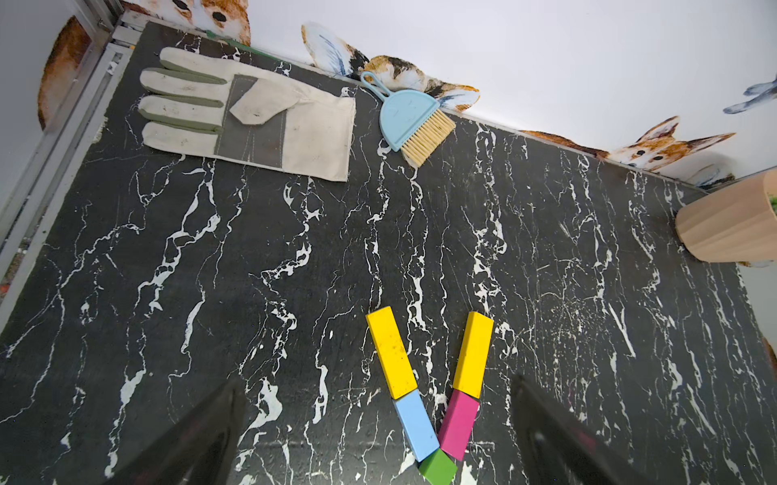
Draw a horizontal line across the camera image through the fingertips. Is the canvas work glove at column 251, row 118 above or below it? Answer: above
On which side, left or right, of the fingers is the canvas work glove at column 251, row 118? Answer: left
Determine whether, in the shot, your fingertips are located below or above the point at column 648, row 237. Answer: below
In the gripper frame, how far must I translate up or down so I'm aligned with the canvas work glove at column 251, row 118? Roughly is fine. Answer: up 6 cm
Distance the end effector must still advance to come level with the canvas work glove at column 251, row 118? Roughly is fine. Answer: 31 cm
